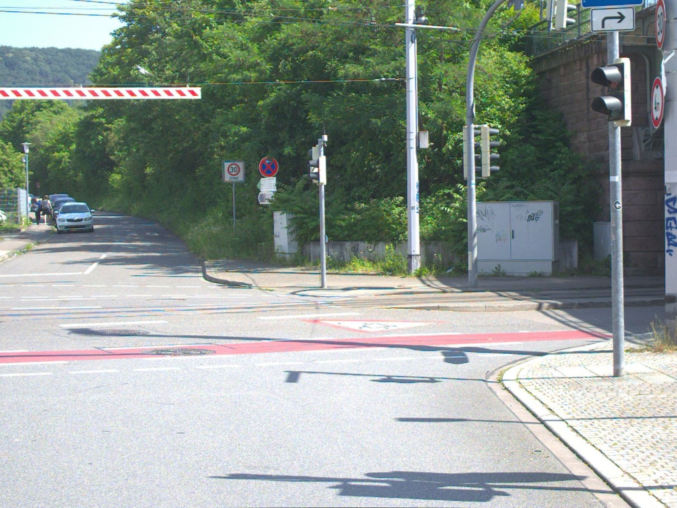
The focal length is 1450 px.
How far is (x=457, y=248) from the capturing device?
35.4 meters

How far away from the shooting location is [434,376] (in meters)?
14.8

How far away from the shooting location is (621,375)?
14.4m

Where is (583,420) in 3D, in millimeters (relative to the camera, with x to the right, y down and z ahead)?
(1910, 1288, 11283)

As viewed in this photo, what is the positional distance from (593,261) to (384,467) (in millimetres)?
25835

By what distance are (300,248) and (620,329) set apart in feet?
57.7

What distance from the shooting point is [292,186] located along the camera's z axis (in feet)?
138

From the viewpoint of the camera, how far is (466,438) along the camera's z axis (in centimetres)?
1054

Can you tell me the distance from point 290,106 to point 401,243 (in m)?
6.65

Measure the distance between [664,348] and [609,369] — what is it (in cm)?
195

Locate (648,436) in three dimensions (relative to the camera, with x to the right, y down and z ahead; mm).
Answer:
(2209, 1291, 10340)

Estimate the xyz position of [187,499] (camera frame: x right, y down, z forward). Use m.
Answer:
(-0.85, 1.36, 8.12)

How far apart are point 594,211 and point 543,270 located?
2980mm

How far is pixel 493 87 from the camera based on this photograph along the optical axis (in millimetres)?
38284

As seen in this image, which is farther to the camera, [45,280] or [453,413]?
[45,280]

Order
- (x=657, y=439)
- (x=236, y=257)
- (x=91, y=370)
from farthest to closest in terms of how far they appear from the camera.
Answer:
(x=236, y=257)
(x=91, y=370)
(x=657, y=439)

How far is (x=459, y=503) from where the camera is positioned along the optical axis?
8.00 metres

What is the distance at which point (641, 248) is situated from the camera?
3399 cm

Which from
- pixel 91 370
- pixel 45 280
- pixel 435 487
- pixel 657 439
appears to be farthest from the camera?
pixel 45 280

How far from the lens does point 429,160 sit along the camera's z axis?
3438cm

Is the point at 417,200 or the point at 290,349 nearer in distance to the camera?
the point at 290,349

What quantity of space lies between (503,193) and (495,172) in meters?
3.87

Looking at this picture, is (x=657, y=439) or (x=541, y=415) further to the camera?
(x=541, y=415)
